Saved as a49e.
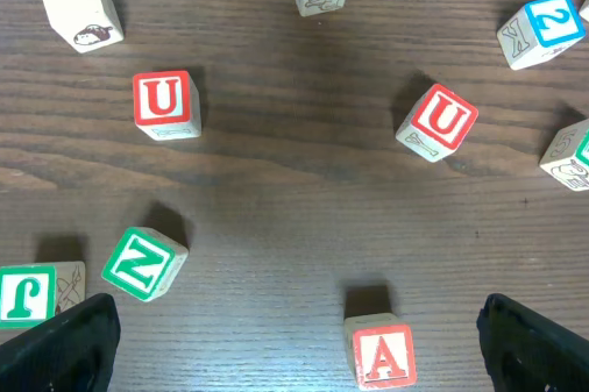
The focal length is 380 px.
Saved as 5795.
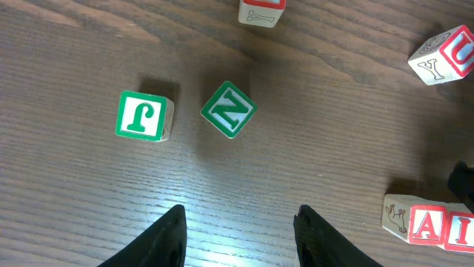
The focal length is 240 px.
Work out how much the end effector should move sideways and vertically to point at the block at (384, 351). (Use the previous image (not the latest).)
Right 0.046 metres, down 0.088 metres
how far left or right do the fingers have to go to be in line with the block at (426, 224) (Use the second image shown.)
Right 0.143 metres
